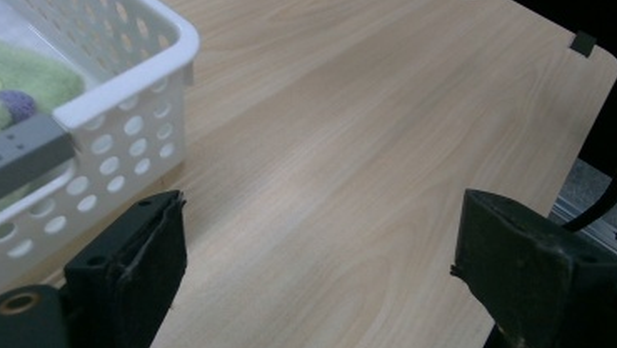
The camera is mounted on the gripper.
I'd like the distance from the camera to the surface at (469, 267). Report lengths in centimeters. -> Approx. 8.4 centimeters
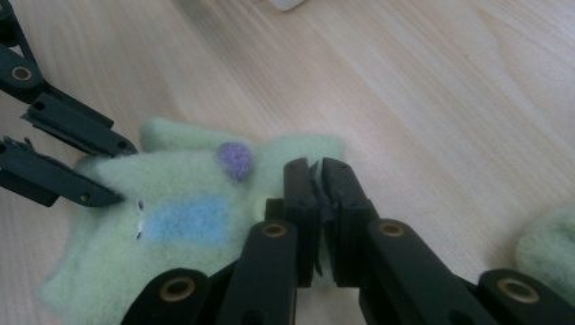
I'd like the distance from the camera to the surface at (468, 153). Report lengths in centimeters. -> Approx. 12.1 centimeters
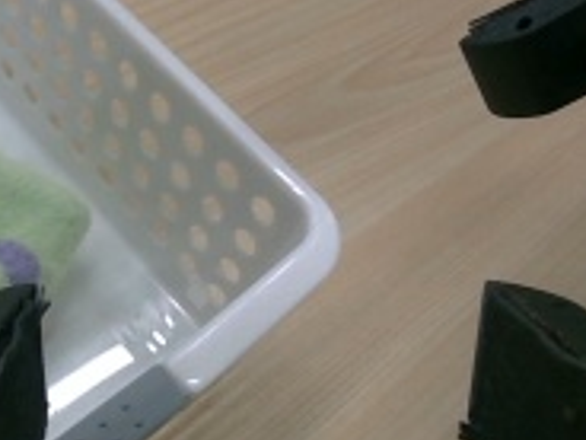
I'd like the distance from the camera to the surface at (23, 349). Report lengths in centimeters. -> Approx. 8.5 centimeters
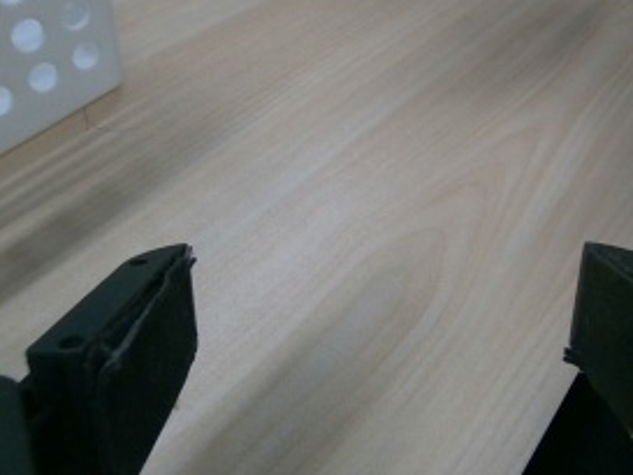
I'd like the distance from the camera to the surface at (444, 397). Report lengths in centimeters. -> Approx. 14.5 centimeters
